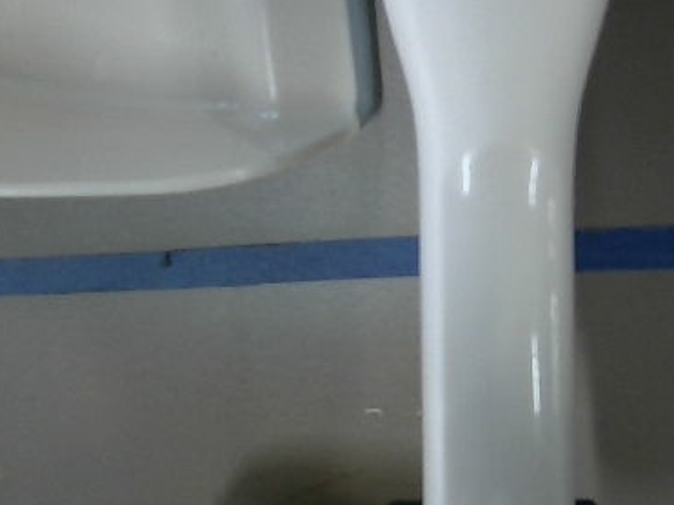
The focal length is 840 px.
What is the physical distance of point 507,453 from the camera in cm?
12.2

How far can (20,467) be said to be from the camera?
245mm

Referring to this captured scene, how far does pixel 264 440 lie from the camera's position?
0.723 ft

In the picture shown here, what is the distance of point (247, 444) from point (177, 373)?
1.02 inches

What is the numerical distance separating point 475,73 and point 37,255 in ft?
0.458

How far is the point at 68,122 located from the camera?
196 millimetres

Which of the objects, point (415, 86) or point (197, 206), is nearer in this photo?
point (415, 86)

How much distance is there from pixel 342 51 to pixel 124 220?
0.069 metres

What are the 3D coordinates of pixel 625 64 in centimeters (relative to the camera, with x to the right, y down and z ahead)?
(5.8, -3.8, 16.3)

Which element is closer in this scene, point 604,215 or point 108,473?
point 604,215

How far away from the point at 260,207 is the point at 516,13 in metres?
0.095

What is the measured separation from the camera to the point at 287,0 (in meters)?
0.174

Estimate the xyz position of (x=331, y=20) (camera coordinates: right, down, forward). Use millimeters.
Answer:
(-1, -48, 174)

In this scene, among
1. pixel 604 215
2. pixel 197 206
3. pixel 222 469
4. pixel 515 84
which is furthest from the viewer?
pixel 222 469

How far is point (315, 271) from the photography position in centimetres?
19.8

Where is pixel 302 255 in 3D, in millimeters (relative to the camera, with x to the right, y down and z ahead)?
(-8, 1, 198)

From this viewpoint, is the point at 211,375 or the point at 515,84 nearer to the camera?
the point at 515,84

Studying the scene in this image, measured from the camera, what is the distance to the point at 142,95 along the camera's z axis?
0.626 feet

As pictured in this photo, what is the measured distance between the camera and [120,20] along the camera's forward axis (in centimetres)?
18.6

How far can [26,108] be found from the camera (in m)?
0.198

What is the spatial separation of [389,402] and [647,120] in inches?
3.57

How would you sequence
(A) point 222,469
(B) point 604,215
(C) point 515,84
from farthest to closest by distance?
(A) point 222,469, (B) point 604,215, (C) point 515,84

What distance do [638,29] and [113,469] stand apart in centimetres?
17.5
